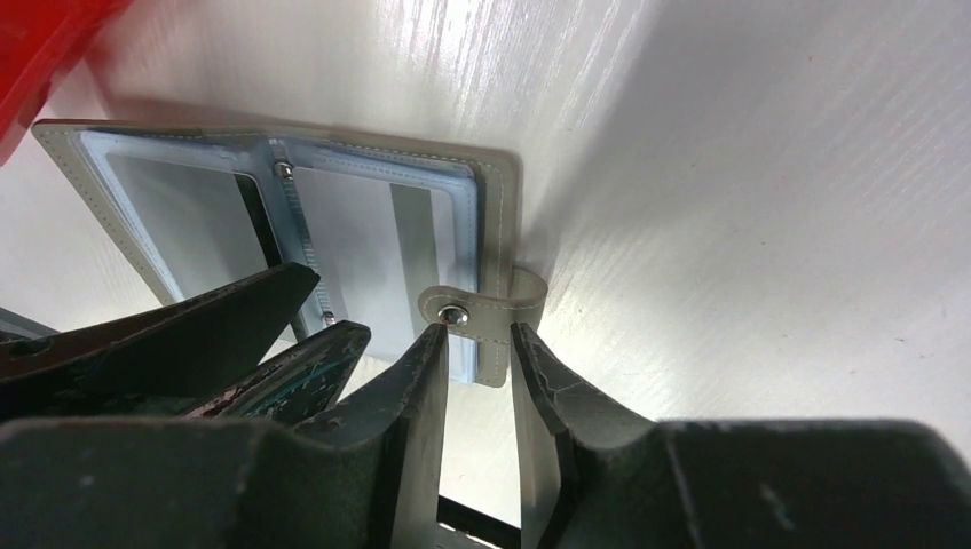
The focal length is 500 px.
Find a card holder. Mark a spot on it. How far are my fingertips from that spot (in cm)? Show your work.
Where the fingertips would meet: pixel (477, 332), depth ~ 15.0 cm
Card holder: pixel (383, 208), depth ~ 15.4 cm
Forward = object depth - fingertip depth = 15.4 - 15.0 = 0.4 cm
Right of the fingertips ~ -3.0 cm
Down from the fingertips ~ -3.8 cm
Straight-line distance = sqrt(forward**2 + right**2 + down**2) = sqrt(0.4**2 + (-3.0)**2 + (-3.8)**2) = 4.9 cm
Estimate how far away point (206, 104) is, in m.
0.159
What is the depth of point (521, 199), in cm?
14.8
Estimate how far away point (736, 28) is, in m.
0.103
